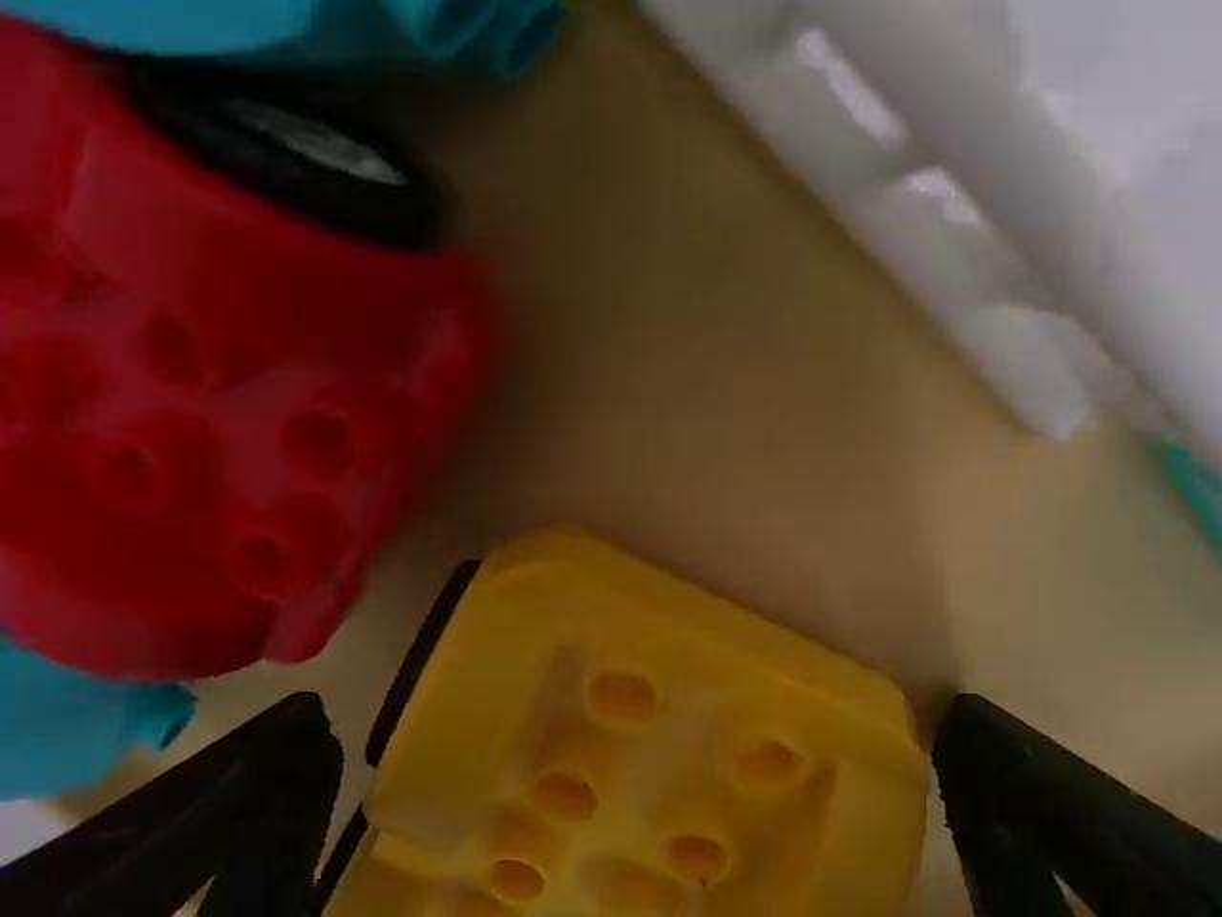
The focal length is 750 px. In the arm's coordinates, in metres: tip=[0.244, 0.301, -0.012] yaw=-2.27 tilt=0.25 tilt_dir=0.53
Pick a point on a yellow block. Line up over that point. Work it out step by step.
Yellow block: pixel (631, 698)
Where the gripper would land: (631, 736)
Error right in the image ≈ 0.001 m
Error up in the image ≈ 0.013 m
Image right, in the arm's axes = (cos(yaw), sin(yaw)) = (cos(-2.27), sin(-2.27)) = (-0.644, -0.765)
Image up, in the arm's axes = (-sin(yaw), cos(yaw)) = (0.765, -0.644)
Move = error right · image right + error up · image up = 0.001 · (-0.644, -0.765) + 0.013 · (0.765, -0.644) = (0.009, -0.009) m
Target = tip + move = (0.244, 0.301) + (0.009, -0.009) = (0.253, 0.292) m
Length of the move = √(0.009² + (-0.009)²) = 0.013 m
Lined up to begin with (within 0.02 m)? 0.013 < 0.02, so yes
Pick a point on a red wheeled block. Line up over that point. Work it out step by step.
Red wheeled block: pixel (193, 423)
Where the gripper would land: (631, 736)
Error right in the image ≈ -0.046 m
Error up in the image ≈ 0.042 m
Image right, in the arm's axes = (cos(yaw), sin(yaw)) = (cos(-2.27), sin(-2.27)) = (-0.644, -0.765)
Image up, in the arm's axes = (-sin(yaw), cos(yaw)) = (0.765, -0.644)
Move = error right · image right + error up · image up = -0.046 · (-0.644, -0.765) + 0.042 · (0.765, -0.644) = (0.062, 0.008) m
Target = tip + move = (0.244, 0.301) + (0.062, 0.008) = (0.306, 0.309) m
Length of the move = √(0.062² + 0.008²) = 0.063 m
Lined up to begin with (within 0.02 m)? 0.063 ≥ 0.02, so no
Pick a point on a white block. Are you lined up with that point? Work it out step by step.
White block: pixel (869, 144)
Where the gripper would land: (631, 736)
Error right in the image ≈ 0.022 m
Error up in the image ≈ 0.070 m
Image right, in the arm's axes = (cos(yaw), sin(yaw)) = (cos(-2.27), sin(-2.27)) = (-0.644, -0.765)
Image up, in the arm's axes = (-sin(yaw), cos(yaw)) = (0.765, -0.644)
Move = error right · image right + error up · image up = 0.022 · (-0.644, -0.765) + 0.070 · (0.765, -0.644) = (0.039, -0.062) m
Target = tip + move = (0.244, 0.301) + (0.039, -0.062) = (0.283, 0.239) m
Length of the move = √(0.039² + (-0.062)²) = 0.073 m
Lined up (within 0.02 m)? 0.073 ≥ 0.02, so no
